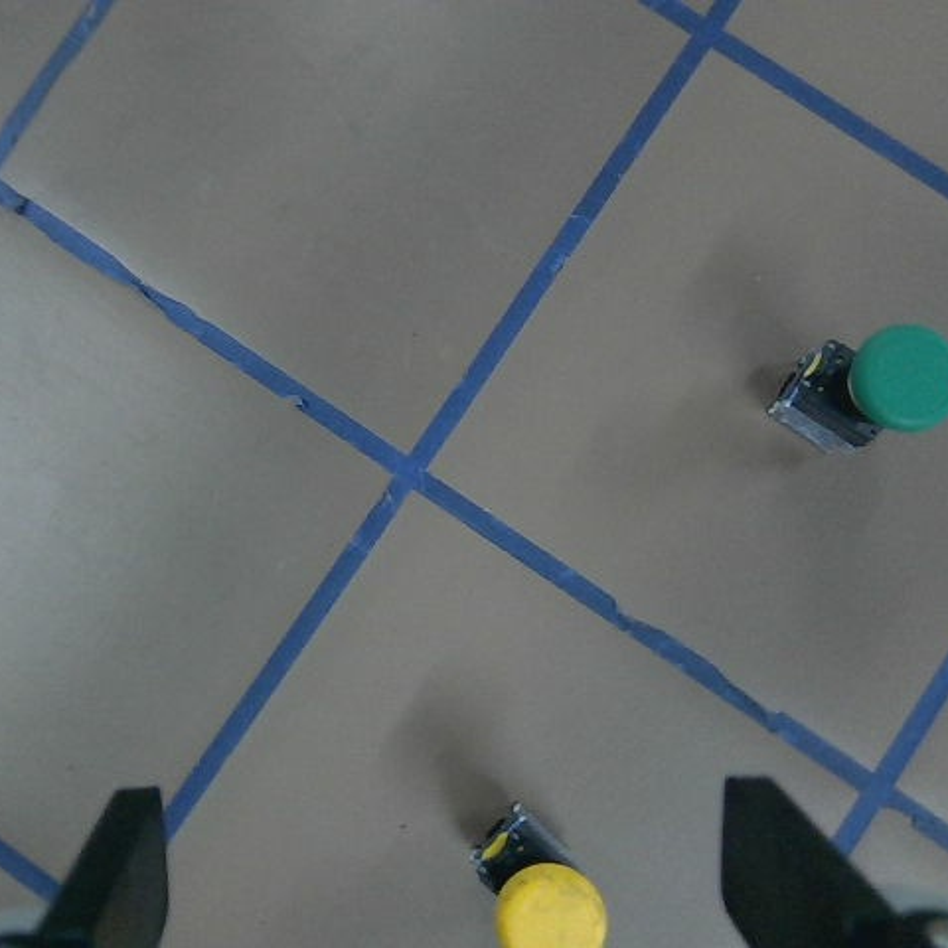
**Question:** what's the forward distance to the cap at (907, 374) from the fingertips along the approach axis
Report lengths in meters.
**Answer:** The axial distance from the jaws to the cap at (907, 374) is 0.175 meters.

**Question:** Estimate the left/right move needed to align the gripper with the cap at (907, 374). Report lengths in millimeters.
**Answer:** Measured left/right from the fingertips, the cap at (907, 374) sits 178 millimeters to the right.

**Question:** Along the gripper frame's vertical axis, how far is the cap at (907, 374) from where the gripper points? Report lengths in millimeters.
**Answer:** The up/down move of the end effector in its own frame that lines it up with the cap at (907, 374) is 74 millimeters up.

